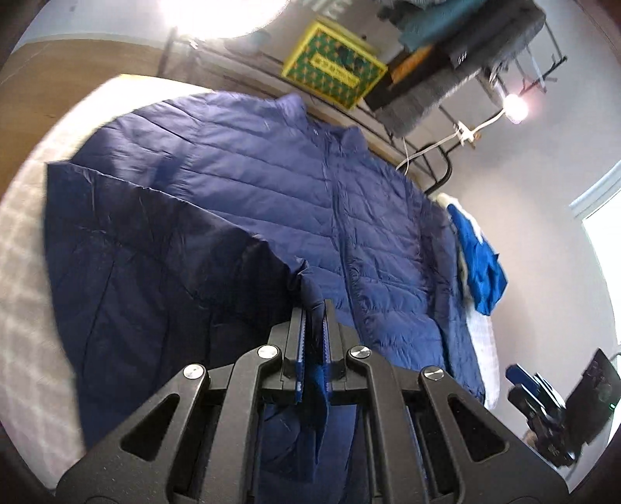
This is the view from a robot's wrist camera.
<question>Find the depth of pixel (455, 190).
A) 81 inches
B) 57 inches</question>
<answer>B</answer>
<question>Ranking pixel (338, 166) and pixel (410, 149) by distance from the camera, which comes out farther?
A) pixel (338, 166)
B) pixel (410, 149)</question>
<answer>B</answer>
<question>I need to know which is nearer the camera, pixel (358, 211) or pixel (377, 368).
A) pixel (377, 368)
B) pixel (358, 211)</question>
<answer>A</answer>
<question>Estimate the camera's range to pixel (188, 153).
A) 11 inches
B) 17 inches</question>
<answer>A</answer>
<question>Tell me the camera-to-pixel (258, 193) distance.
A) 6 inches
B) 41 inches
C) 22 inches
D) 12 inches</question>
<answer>D</answer>
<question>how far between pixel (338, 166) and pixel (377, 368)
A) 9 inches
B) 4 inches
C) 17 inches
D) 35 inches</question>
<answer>C</answer>
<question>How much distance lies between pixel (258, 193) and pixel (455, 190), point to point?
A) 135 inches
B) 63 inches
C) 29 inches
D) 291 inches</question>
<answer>B</answer>
